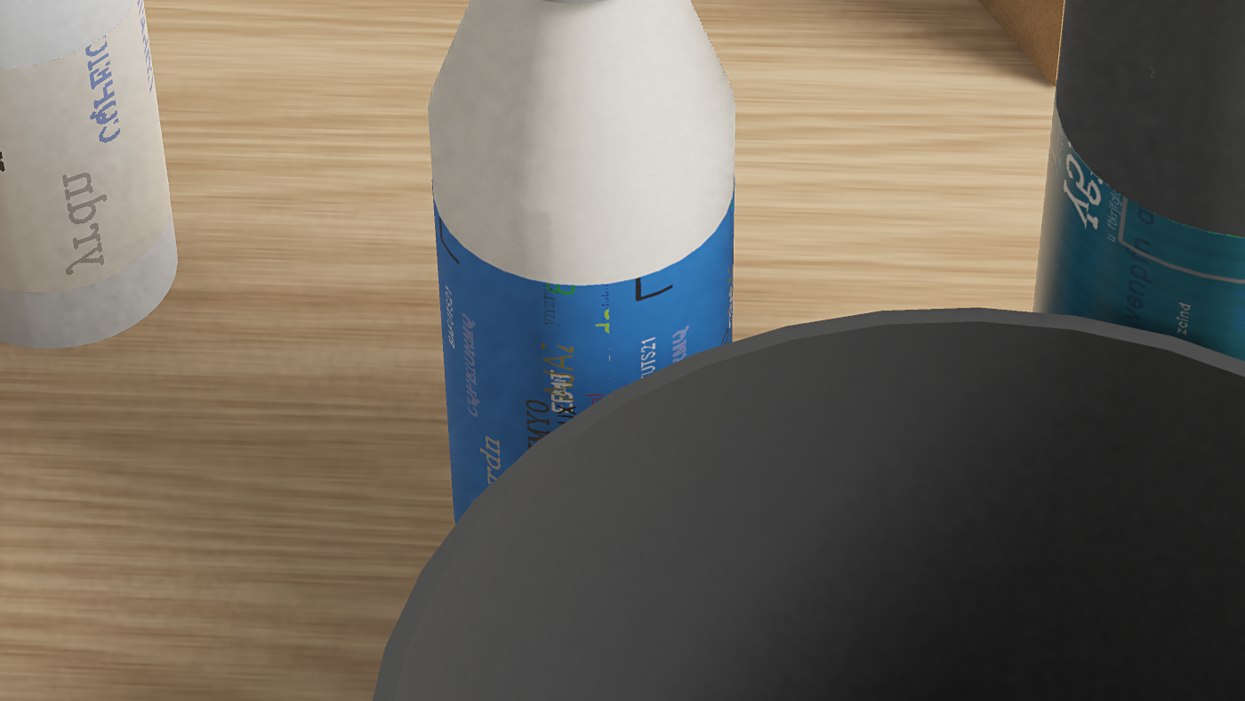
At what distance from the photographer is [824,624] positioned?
1.914 ft

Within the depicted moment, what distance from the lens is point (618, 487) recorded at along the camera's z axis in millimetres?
539

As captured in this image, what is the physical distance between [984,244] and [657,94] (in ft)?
0.545

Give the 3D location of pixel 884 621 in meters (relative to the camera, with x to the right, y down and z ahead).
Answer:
(0.043, 0.044, 0.585)

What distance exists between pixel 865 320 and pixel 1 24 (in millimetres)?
170

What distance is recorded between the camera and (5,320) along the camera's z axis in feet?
2.188

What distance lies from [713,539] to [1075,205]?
77mm

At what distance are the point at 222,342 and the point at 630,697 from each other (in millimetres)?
137

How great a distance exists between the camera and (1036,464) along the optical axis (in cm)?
55.8

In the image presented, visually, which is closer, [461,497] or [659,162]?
[659,162]

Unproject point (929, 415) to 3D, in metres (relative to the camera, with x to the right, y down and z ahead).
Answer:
(0.048, 0.010, 0.553)

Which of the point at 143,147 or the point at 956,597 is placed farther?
the point at 143,147

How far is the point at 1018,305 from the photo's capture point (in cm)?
67.6

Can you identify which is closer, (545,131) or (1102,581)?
(545,131)

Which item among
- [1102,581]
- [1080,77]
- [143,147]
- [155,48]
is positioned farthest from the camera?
[155,48]

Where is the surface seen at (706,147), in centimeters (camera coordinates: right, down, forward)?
(1.3, -3.1, 54.5)

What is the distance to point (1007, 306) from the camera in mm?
675

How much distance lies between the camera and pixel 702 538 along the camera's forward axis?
559 millimetres

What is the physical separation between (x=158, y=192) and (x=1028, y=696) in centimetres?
19.0

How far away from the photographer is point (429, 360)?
2.188ft

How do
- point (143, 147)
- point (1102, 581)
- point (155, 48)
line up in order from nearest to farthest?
point (1102, 581), point (143, 147), point (155, 48)

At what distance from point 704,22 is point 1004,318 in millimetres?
209

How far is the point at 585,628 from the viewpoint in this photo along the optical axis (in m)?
0.553
